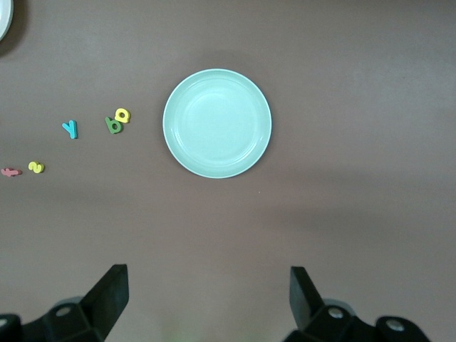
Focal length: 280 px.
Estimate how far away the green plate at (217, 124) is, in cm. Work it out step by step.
Physical size ≈ 19.8 cm
Edges: (217, 69), (217, 177)
Size in the image = 177 − 69 = 108 px
Depth = focal length × physical size ÷ size in the image = 280 × 19.8 ÷ 108 = 51.3 cm
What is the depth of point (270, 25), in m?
0.486
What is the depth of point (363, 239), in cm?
58.0
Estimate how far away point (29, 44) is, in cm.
49.7
